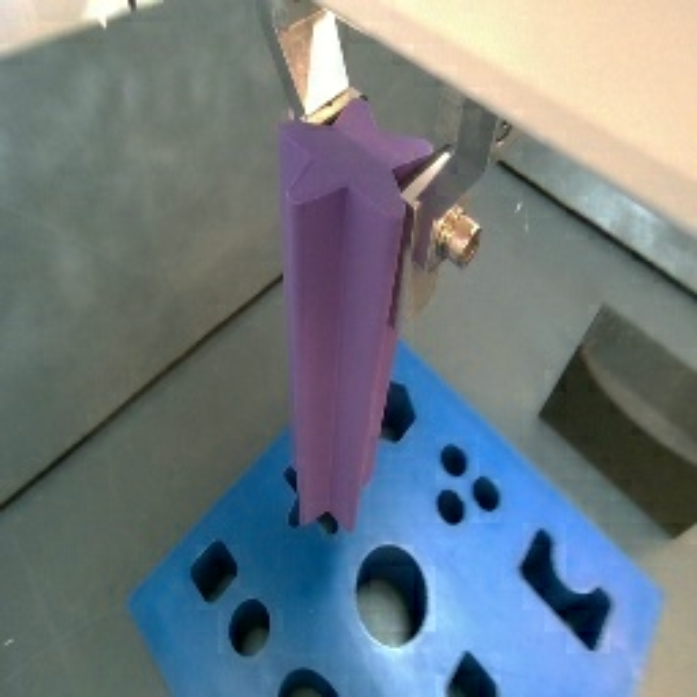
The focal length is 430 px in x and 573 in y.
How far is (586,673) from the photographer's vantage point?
0.237 meters

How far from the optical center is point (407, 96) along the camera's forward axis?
0.579 meters

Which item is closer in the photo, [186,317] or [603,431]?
[603,431]

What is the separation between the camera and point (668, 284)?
0.469 m

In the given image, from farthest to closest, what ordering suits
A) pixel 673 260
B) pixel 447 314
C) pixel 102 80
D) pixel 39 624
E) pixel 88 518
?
pixel 673 260, pixel 447 314, pixel 102 80, pixel 88 518, pixel 39 624

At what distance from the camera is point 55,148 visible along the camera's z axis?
318mm

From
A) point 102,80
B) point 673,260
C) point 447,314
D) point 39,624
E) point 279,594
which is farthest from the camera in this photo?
point 673,260

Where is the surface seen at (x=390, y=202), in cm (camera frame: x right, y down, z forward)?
(1.2, -2.7, 10.2)

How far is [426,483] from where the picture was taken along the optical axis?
28.6 centimetres

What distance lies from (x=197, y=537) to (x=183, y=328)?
0.550 feet

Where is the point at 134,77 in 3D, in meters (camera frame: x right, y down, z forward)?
(-0.170, -0.170, 0.348)

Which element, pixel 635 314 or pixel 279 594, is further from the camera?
pixel 635 314

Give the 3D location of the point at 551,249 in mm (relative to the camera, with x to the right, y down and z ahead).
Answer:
(242, -88, 487)

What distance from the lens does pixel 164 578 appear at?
0.249 meters

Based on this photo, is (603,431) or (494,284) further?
(494,284)

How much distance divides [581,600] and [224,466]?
25.7 cm

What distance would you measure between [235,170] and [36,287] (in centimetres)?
18.1

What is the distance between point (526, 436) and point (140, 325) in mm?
338

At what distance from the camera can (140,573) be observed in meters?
0.295

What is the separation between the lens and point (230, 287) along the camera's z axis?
408 millimetres

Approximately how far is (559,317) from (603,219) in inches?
6.05

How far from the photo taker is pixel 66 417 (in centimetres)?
33.0

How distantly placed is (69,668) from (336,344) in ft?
0.858
